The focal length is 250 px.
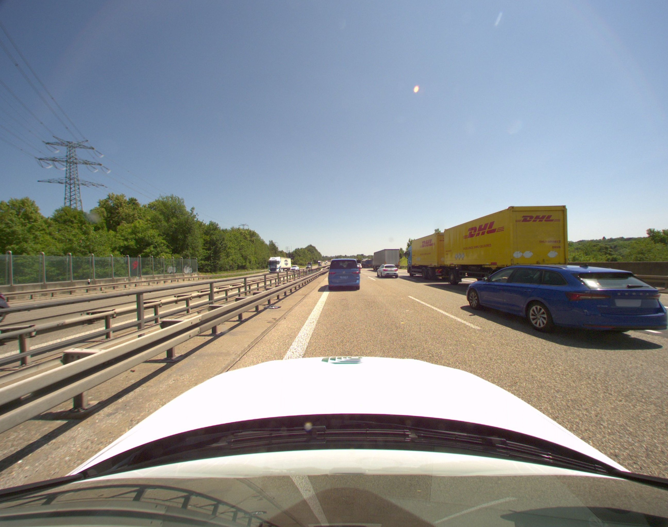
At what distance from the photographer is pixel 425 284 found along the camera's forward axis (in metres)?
18.0

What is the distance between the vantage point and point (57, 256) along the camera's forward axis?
25169 mm

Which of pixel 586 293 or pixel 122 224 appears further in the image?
pixel 122 224

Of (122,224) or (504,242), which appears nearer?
(504,242)

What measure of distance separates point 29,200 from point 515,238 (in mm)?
63805

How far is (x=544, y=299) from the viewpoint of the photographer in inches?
209

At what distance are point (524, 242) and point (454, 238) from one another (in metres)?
5.92

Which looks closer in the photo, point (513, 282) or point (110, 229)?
point (513, 282)

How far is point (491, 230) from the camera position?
12738 mm

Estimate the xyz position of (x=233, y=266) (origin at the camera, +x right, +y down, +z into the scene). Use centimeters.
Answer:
(-2780, 126, 6596)

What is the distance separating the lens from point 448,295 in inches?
463

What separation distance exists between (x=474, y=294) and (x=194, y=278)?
4335 centimetres

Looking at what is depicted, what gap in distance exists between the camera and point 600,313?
4.31 meters

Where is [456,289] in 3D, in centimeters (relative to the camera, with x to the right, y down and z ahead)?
(677, 155, 1435)

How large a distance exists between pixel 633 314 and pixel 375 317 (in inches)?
192

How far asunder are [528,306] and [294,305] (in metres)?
6.94

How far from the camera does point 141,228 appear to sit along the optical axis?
117 ft

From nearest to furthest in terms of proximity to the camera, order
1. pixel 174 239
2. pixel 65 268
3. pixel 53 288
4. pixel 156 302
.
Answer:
pixel 156 302 < pixel 53 288 < pixel 65 268 < pixel 174 239

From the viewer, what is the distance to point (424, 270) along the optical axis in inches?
931

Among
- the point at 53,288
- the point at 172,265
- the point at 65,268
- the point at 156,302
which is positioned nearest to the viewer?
the point at 156,302

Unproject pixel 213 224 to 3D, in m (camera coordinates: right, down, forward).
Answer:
(-27.11, -8.11, 54.10)

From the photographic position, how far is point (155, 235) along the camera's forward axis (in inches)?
1407

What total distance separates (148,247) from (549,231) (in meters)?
43.3
